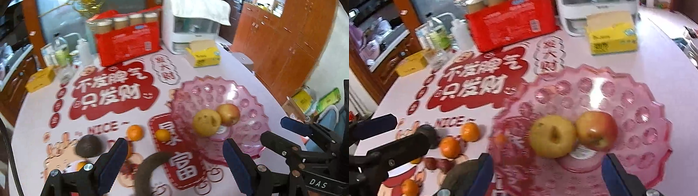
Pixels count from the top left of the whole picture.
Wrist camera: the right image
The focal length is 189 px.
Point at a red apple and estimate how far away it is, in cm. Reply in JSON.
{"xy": [596, 131], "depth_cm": 26.5}
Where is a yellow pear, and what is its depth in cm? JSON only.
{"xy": [553, 136], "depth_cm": 27.7}
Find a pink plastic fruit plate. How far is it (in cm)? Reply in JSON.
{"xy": [645, 110], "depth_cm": 27.9}
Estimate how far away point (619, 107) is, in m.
0.32
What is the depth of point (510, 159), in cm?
27.0
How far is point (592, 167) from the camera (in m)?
0.28
